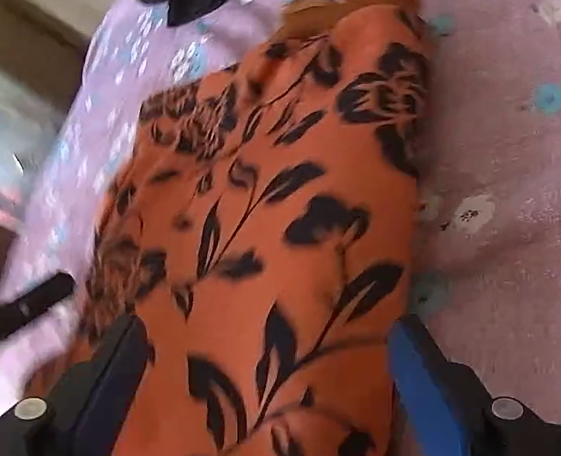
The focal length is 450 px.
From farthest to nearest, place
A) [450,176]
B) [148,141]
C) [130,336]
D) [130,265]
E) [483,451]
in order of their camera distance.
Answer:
[148,141] → [130,265] → [450,176] → [130,336] → [483,451]

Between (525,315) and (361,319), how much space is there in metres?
0.06

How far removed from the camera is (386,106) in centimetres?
17.4

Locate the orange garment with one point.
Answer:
[276, 240]

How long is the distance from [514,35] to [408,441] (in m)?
0.19

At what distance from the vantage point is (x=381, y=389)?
0.14 metres

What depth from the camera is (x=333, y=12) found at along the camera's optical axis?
0.703ft

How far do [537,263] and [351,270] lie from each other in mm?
71

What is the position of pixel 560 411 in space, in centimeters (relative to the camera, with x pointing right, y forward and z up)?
(9.2, 11.6, -6.1)

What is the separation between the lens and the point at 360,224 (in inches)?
5.83

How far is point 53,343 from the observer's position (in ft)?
1.16

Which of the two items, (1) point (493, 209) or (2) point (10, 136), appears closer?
(1) point (493, 209)

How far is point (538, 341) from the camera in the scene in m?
0.13

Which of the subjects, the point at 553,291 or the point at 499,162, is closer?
the point at 553,291

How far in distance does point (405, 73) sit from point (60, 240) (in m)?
0.41

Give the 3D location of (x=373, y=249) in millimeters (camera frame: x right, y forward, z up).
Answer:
(31, 146, -7)

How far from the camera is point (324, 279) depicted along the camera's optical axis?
5.61 inches

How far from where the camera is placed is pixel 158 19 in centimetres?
56.8
